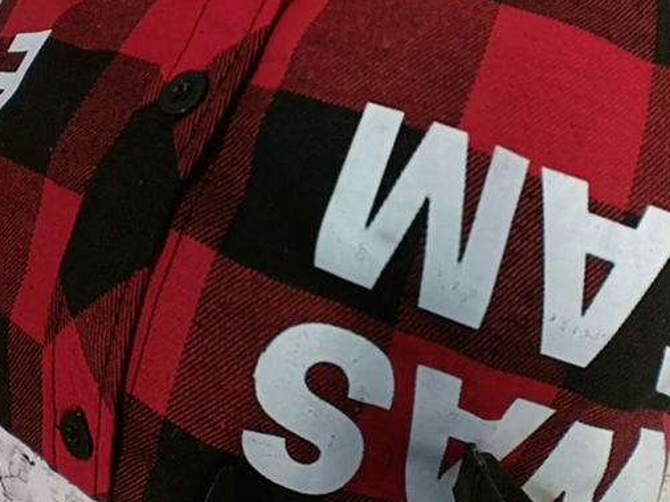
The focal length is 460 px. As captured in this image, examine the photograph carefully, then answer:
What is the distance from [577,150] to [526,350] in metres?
0.041

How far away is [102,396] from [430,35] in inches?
4.33

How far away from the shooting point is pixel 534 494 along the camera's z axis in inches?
3.10

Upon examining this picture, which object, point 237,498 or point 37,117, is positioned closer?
point 237,498

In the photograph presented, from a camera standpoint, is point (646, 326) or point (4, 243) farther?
point (4, 243)

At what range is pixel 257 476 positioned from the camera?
0.087 m

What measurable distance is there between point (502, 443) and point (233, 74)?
0.100 m

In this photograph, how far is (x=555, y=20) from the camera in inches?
3.39

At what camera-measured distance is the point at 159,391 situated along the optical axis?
0.297ft

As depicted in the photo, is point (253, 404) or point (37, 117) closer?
point (253, 404)

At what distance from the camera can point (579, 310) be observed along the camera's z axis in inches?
3.13

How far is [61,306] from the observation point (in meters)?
0.097

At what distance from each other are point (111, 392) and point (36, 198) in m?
0.056

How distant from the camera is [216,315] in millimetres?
91

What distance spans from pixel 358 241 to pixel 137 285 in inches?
1.93

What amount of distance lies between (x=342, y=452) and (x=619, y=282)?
65 millimetres

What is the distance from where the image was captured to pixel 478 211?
0.085 metres

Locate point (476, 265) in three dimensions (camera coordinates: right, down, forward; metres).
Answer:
(0.027, 0.003, 0.083)

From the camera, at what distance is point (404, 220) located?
0.087 metres

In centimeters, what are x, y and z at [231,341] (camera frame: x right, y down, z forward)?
(-2.1, 1.8, 8.9)

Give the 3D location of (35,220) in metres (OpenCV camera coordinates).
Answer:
(-0.079, -0.008, 0.103)
